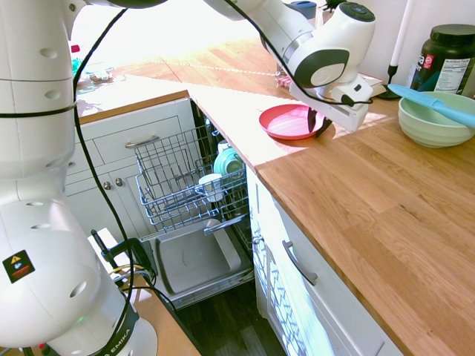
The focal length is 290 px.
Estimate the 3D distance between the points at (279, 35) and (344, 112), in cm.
23.5
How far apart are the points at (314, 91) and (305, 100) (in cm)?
4.1
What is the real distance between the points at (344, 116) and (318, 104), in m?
0.072
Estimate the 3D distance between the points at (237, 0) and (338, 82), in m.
0.327
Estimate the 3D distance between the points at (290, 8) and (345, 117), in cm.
26.5
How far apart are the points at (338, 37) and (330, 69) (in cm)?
5.3
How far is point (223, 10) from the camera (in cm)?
38.1
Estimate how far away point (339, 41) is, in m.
0.518
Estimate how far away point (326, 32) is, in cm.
51.3
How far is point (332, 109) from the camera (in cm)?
69.0
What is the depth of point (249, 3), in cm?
36.7
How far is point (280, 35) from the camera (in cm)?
55.4
